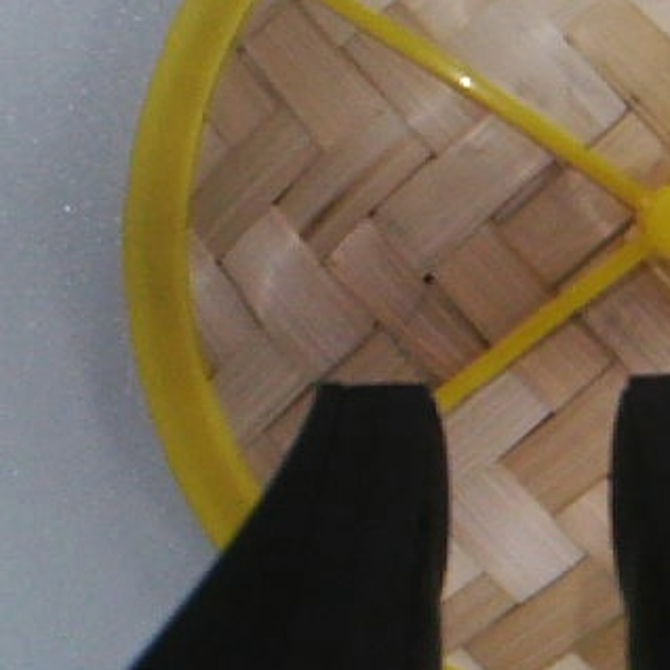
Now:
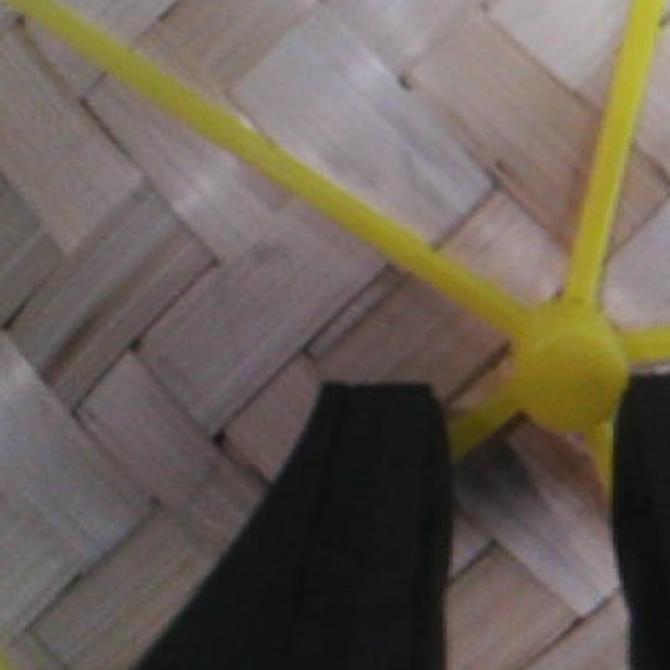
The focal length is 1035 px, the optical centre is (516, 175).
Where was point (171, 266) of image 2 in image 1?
[399, 160]
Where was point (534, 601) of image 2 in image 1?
hidden
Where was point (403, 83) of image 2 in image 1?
[567, 40]
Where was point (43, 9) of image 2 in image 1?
out of view
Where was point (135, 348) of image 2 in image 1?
[372, 215]
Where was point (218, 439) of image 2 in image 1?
[427, 279]
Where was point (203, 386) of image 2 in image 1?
[417, 243]
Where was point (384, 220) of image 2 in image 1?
[551, 130]
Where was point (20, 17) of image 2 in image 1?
out of view
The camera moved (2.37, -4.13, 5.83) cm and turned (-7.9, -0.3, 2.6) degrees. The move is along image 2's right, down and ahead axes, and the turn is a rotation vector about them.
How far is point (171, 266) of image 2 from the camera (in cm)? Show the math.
Same point in image 1: (399, 160)
Lens distortion: small
Corrected for the turn = (399, 160) rotated by (7.9, 0.3, -2.6) degrees = (399, 21)
Disparity in y = 21 - 266 = -245 px
Pixels from centre = 21 - 175 = -154 px
Depth = (focal length · move down - pixels from centre · move ahead) / disparity = (1035 · (-4.13) - (-154) · 5.83) / (-245) = (-4274.55 - (-897.82)) / (-245) = -3376.73 / (-245) = 13.8 cm
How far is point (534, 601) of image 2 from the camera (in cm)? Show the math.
Same point in image 1: hidden, so can't triangulate
Depth by eye ≈ 13.8 cm
